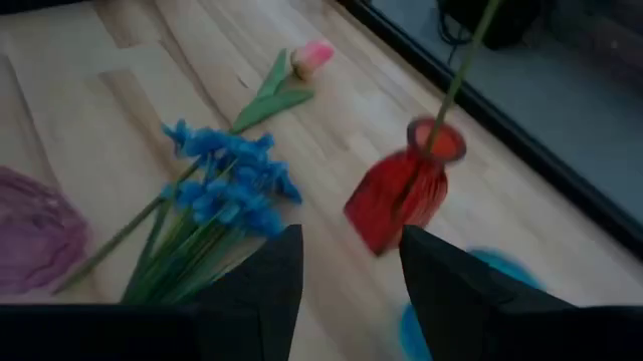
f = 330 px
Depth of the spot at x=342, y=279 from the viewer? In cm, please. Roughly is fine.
I'd say 25 centimetres.

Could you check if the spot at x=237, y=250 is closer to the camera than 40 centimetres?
yes

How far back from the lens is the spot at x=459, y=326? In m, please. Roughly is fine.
I'd say 0.07 metres.

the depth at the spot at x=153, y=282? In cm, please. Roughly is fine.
I'd say 22 centimetres.

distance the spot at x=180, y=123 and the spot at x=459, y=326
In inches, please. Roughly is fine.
It comes to 11 inches.

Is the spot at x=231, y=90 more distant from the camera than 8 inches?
yes

